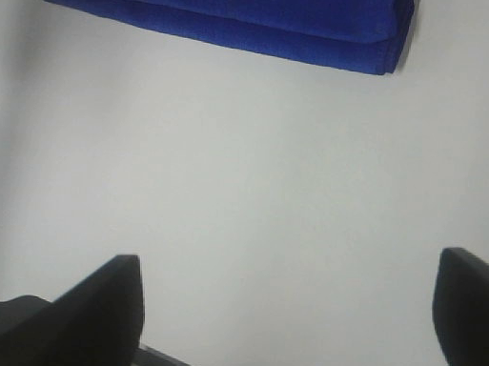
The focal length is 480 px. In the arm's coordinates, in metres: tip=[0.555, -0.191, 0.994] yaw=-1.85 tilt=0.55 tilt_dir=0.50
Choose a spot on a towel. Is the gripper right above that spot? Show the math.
Towel: pixel (328, 8)
Going straight down, the gripper lands at: (412, 211)
Error right in the image ~ -0.053 m
Error up in the image ~ 0.144 m
Image right, in the arm's axes = (cos(yaw), sin(yaw)) = (cos(-1.85), sin(-1.85)) = (-0.276, -0.961)
Image up, in the arm's axes = (-sin(yaw), cos(yaw)) = (0.961, -0.276)
Move = error right * image right + error up * image up = -0.053 * (-0.276, -0.961) + 0.144 * (0.961, -0.276) = (0.153, 0.011) m
New position = tip + move = (0.555, -0.191) + (0.153, 0.011) = (0.708, -0.180) m
Distance to move = sqrt(0.153**2 + 0.011**2) = 0.153 m
Lined up (within 0.02 m)? 0.153 >= 0.02, so no
